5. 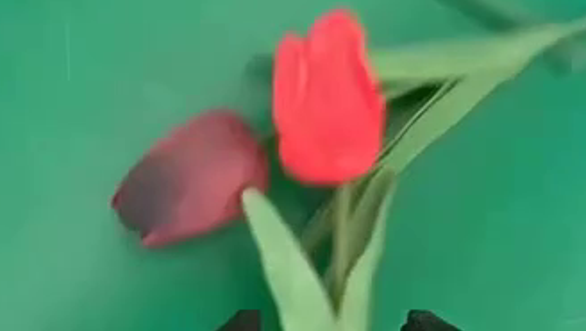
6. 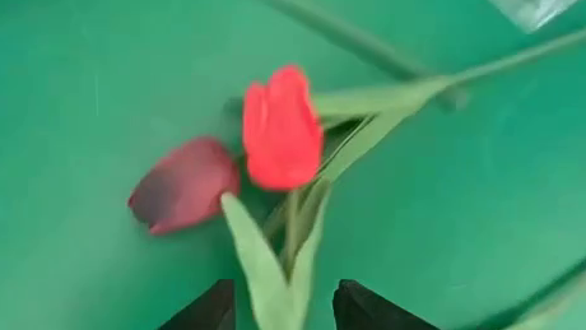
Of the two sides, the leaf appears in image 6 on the right.
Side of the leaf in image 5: right.
